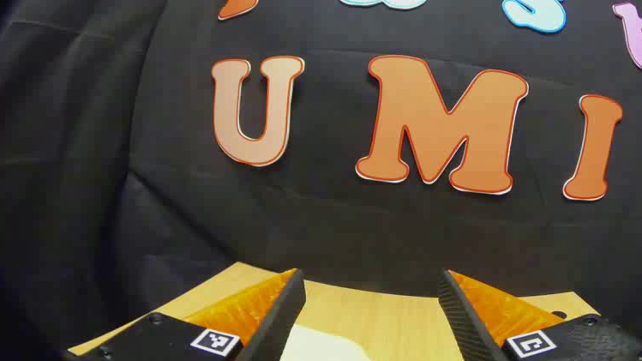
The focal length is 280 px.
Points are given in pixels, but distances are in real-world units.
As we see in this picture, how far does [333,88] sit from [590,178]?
0.68 metres

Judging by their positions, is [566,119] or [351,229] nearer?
[566,119]

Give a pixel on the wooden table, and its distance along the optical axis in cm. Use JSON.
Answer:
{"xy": [393, 331], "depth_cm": 55.1}

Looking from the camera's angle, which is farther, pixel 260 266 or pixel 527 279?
pixel 260 266

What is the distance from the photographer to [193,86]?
76.9cm

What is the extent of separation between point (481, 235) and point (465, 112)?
0.36 m

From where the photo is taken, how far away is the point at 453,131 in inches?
21.78

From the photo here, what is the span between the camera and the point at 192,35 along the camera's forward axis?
73.5 cm

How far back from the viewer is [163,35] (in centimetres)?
76.3

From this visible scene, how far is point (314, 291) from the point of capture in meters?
0.78

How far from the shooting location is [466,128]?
544 millimetres

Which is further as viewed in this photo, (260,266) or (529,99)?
(260,266)

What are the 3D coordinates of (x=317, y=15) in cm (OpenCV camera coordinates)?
(-3.0, -47.4, 58.9)

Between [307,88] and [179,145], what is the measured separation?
1.589ft

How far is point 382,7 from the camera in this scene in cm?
53.1

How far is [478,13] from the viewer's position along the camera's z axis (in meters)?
0.46

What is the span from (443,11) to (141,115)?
3.407ft

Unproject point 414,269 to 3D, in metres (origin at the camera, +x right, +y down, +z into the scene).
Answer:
(0.243, 0.283, 0.685)
